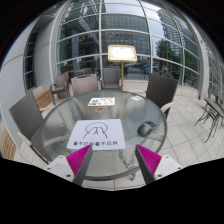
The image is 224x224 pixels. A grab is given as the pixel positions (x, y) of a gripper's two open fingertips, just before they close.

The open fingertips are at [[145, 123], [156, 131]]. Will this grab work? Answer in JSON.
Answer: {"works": true}

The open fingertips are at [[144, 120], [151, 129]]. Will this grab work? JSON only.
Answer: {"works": false, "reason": "finger_hits_object"}

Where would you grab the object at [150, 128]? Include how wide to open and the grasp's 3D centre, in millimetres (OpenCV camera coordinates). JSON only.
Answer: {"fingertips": [[139, 125], [154, 133]], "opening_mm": 90, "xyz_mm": [173, 85, 403]}

